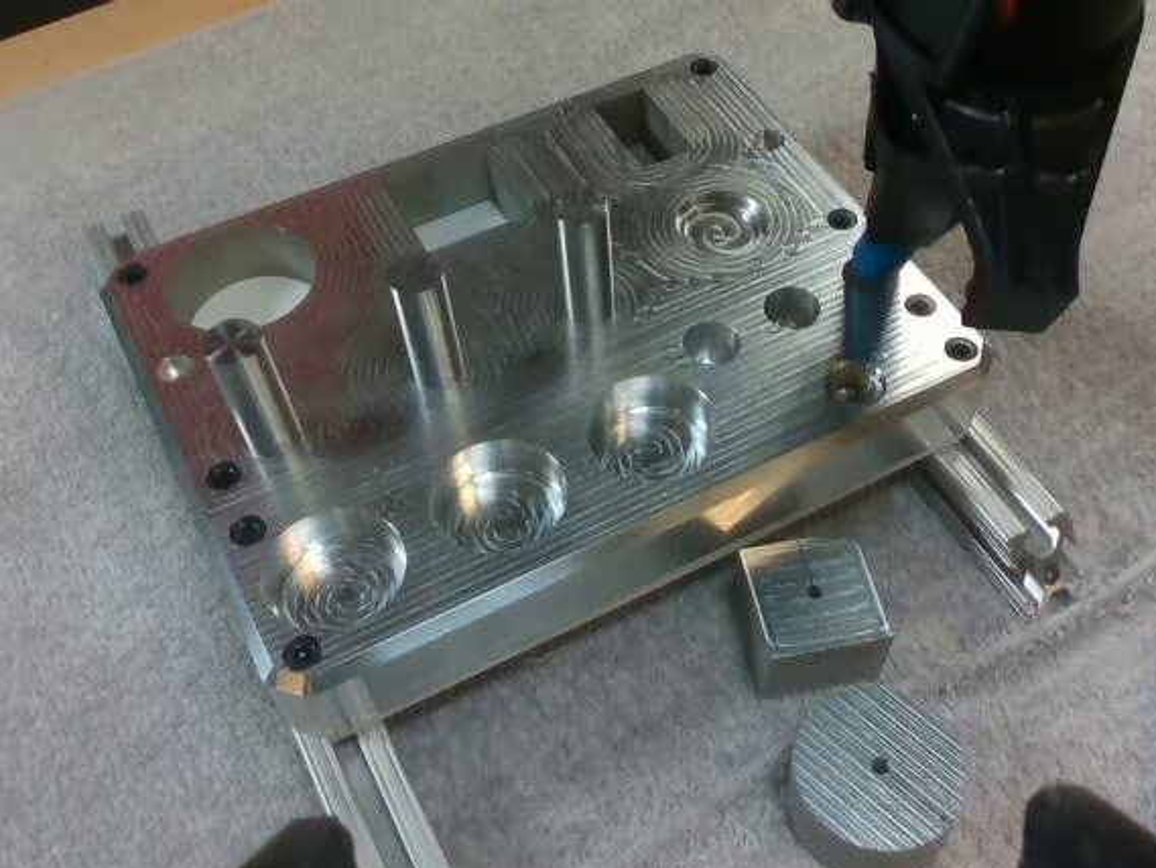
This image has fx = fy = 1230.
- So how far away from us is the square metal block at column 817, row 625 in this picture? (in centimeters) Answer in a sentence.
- The distance from the camera to the square metal block at column 817, row 625 is 37.5 cm.
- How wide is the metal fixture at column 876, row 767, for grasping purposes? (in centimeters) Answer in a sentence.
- The metal fixture at column 876, row 767 is roughly 4.8 cm across.
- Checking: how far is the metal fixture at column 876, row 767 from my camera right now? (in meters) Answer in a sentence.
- The metal fixture at column 876, row 767 sits 0.351 m from the camera.
